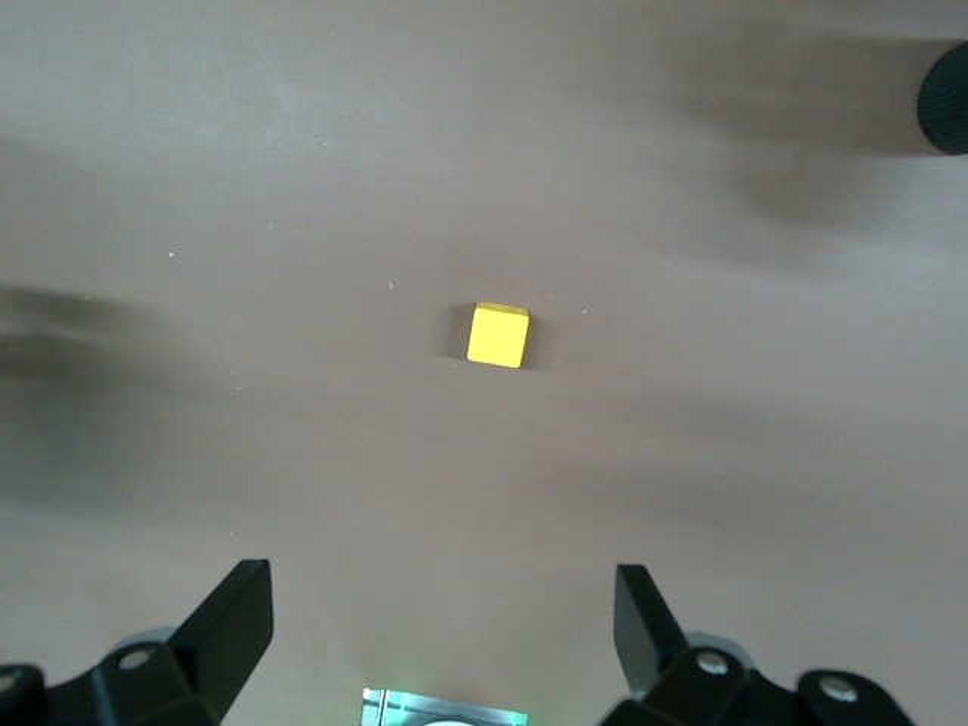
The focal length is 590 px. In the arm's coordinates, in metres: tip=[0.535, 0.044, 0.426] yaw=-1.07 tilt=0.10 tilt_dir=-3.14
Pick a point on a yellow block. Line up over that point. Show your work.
Yellow block: at (499, 328)
Going straight down, the gripper lands at: (490, 346)
Error right in the image ≈ 0.009 m
Error up in the image ≈ 0.016 m
Image right, in the arm's axes = (cos(yaw), sin(yaw)) = (cos(-1.07), sin(-1.07)) = (0.480, -0.877)
Image up, in the arm's axes = (-sin(yaw), cos(yaw)) = (0.877, 0.480)
Move = error right × image right + error up × image up = 0.009 × (0.480, -0.877) + 0.016 × (0.877, 0.480) = (0.018, 0.000) m
New position = tip + move = (0.535, 0.044) + (0.018, 0.000) = (0.553, 0.044) m
Length of the move = √(0.018² + 0.000²) = 0.018 m
Lined up before moving (within 0.02 m)? 0.018 < 0.02, so yes
